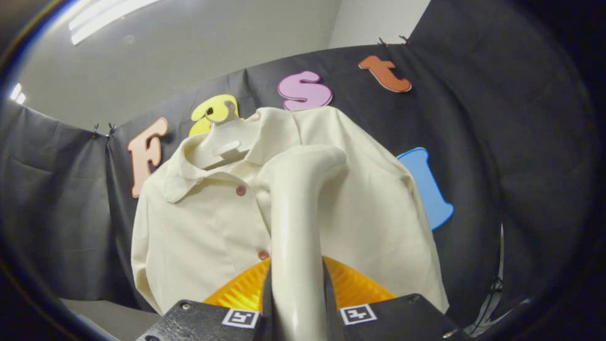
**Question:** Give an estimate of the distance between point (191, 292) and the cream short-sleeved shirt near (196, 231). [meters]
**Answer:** About 0.100m

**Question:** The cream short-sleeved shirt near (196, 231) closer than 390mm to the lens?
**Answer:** Yes

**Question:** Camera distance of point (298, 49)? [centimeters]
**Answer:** About 197.8cm

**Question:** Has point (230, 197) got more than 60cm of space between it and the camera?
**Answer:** No

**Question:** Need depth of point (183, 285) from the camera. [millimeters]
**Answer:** About 192mm

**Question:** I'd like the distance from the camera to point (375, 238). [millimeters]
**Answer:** About 212mm

